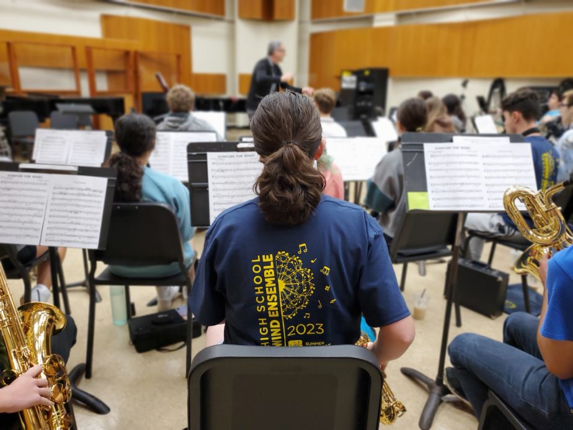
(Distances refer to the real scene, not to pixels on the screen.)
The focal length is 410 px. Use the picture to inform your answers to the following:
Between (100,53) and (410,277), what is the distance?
364 inches

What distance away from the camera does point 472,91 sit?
9.23 metres

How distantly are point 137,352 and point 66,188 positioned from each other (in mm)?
1144

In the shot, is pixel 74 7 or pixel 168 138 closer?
pixel 168 138

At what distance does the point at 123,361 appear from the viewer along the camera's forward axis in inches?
94.4

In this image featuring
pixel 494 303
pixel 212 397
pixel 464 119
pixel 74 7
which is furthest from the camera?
pixel 74 7

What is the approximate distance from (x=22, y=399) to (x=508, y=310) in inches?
119

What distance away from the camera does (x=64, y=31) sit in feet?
30.5

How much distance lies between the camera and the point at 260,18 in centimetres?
1145

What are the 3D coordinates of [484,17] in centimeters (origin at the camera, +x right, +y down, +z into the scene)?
(423, -424, 873)

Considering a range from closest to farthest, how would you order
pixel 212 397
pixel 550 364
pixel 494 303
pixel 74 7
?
pixel 212 397 → pixel 550 364 → pixel 494 303 → pixel 74 7

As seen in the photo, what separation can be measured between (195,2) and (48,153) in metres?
9.63

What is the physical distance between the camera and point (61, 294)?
2994 mm

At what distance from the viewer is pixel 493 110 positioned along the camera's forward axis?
344 inches

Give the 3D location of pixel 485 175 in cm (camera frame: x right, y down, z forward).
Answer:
(91, -18, 187)

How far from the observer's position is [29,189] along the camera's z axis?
1863mm

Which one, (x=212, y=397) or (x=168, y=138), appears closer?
(x=212, y=397)

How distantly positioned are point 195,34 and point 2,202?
10982mm

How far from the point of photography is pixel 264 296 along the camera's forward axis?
109 cm

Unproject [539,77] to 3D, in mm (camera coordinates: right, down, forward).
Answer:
(5061, -2745, 8156)

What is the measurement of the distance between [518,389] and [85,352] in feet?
7.54

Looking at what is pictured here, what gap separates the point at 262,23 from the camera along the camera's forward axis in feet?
38.3

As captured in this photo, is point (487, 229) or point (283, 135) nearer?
point (283, 135)
